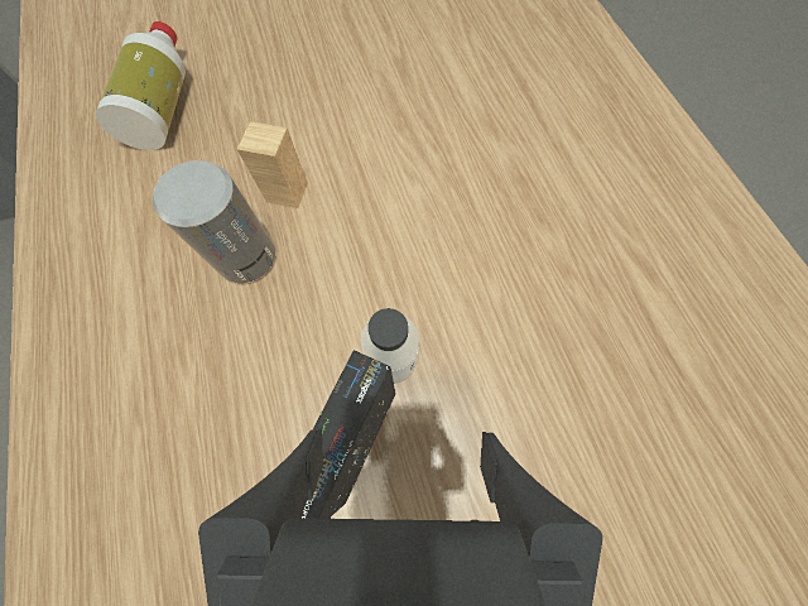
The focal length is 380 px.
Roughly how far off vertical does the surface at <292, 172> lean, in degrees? 0°
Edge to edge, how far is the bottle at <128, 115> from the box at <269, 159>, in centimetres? 14 centimetres
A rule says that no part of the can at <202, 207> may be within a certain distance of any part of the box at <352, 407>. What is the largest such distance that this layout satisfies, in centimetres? 17 centimetres
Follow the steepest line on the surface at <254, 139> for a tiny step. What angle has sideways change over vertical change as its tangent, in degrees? 90°
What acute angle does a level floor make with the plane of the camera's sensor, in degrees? 21°
